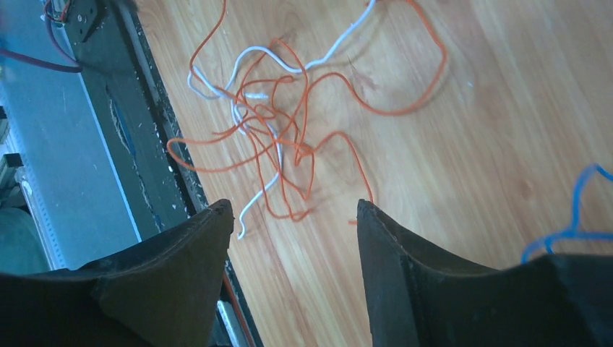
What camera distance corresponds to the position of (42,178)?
0.598 m

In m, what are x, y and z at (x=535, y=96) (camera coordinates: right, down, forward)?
(0.116, -0.038, 0.153)

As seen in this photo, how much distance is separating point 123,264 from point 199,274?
3.4cm

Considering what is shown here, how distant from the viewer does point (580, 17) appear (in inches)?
5.48

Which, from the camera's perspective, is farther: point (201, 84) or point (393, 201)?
point (201, 84)

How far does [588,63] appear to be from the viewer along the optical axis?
140mm

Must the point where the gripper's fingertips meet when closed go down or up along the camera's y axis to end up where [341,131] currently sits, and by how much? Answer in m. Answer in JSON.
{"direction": "up", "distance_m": 0.047}

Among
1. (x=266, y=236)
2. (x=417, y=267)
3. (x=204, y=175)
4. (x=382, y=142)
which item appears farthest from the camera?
(x=204, y=175)

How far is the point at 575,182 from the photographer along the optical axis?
0.493ft

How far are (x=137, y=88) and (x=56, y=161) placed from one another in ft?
1.035

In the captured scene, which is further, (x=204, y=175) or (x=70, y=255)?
(x=70, y=255)

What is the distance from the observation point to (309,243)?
25.4 centimetres

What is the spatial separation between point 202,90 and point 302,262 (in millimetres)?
185

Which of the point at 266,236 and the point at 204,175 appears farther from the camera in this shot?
the point at 204,175

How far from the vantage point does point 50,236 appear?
63.9 cm

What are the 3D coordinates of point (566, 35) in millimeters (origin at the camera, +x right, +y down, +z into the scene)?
(122, -64, 143)

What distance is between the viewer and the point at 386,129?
20.0 centimetres

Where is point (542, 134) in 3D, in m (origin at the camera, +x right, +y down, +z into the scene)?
(0.120, -0.019, 0.154)

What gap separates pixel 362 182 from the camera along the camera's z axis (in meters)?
0.217

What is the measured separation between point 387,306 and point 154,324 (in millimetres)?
63

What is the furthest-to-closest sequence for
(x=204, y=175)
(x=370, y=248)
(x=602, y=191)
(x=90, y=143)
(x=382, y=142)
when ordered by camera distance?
(x=90, y=143) > (x=204, y=175) > (x=382, y=142) > (x=602, y=191) > (x=370, y=248)

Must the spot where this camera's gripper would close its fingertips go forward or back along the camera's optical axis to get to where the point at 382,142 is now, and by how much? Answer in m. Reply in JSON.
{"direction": "forward", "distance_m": 0.054}

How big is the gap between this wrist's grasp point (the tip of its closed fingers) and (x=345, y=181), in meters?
0.084

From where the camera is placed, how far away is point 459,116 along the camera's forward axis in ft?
0.573

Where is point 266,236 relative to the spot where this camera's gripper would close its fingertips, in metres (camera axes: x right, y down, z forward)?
(-0.028, 0.041, 0.133)

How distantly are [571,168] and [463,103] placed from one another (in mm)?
60

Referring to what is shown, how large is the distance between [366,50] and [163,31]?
22.7 centimetres
